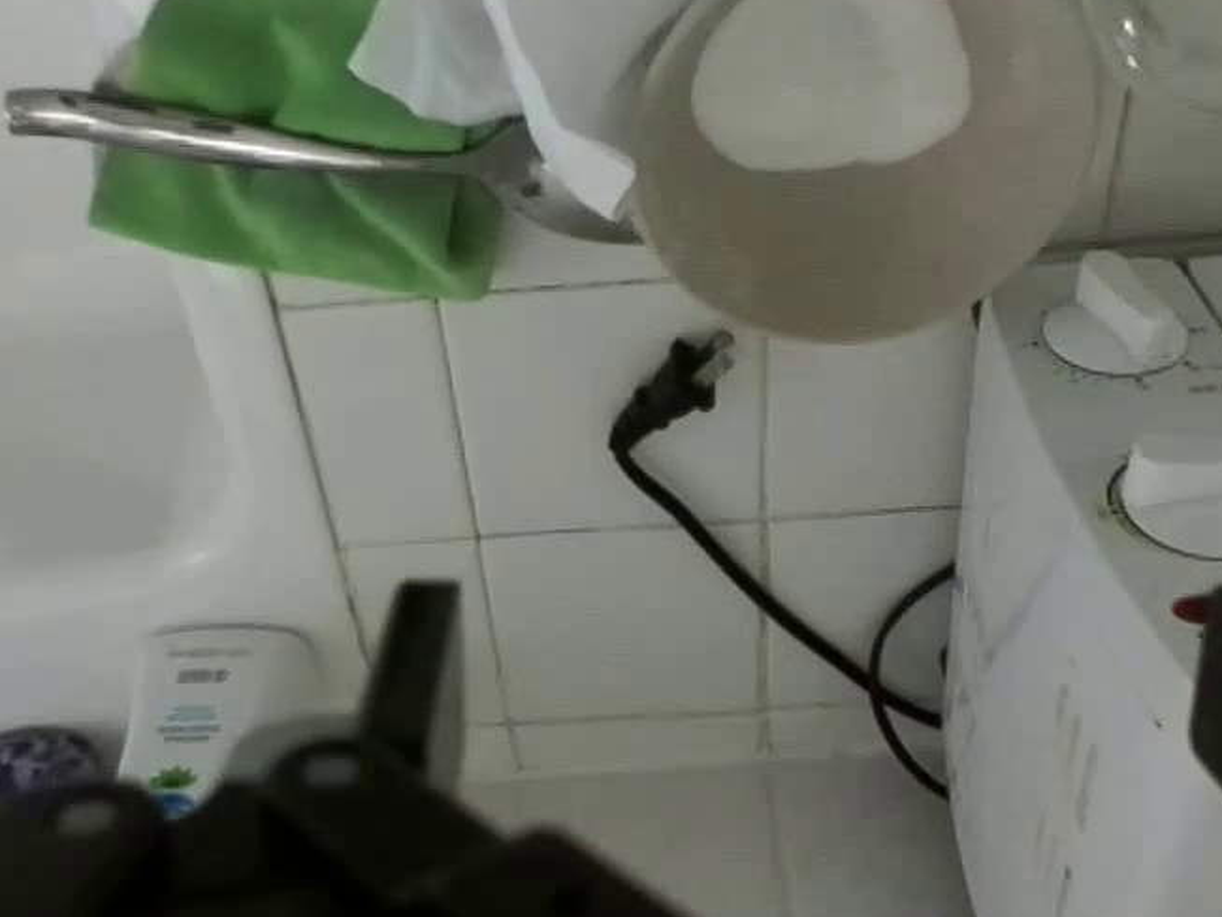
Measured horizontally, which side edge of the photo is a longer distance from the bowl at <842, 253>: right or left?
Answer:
left
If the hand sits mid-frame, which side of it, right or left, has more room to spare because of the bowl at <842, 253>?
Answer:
left
